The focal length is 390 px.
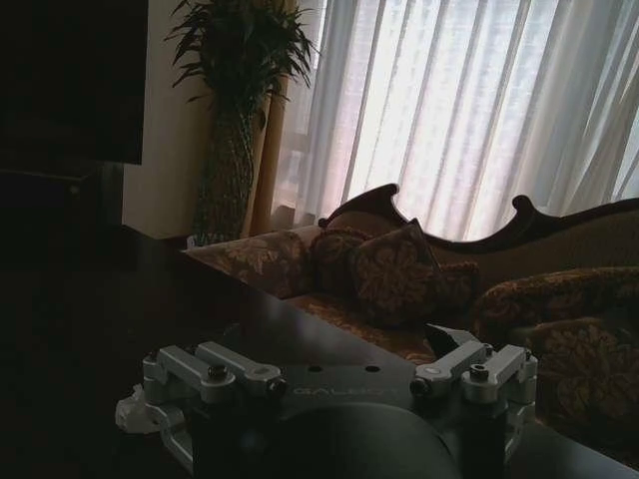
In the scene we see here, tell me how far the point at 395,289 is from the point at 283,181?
5.652 ft

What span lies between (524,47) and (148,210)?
2516mm

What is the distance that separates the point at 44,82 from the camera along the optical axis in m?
2.035

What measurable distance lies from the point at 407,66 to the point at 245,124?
1.016 metres

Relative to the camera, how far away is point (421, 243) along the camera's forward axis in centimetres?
150.0

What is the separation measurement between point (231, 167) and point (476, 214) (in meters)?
1.402

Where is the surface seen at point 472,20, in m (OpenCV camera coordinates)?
(0.840, -1.186, 2.060)

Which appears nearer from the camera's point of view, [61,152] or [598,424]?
[598,424]

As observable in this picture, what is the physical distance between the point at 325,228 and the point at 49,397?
5.391ft

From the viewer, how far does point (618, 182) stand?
5.974 feet

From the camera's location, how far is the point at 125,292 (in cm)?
60.8

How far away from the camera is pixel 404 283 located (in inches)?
56.50

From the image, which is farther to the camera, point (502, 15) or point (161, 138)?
point (161, 138)

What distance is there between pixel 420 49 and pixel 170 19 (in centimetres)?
157.3

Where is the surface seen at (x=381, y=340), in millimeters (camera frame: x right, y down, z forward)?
(230, 338, 1346)

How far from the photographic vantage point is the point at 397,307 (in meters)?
1.420

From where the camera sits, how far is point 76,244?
75.7cm

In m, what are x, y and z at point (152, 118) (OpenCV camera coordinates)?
(-1.084, -0.831, 2.588)

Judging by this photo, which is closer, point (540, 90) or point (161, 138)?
point (540, 90)

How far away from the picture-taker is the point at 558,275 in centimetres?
132.2

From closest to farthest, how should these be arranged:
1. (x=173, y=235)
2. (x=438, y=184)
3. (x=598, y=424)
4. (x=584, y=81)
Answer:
(x=598, y=424) → (x=584, y=81) → (x=438, y=184) → (x=173, y=235)

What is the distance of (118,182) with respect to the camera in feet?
8.462

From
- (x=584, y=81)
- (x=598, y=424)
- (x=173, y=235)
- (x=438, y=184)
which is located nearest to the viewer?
(x=598, y=424)
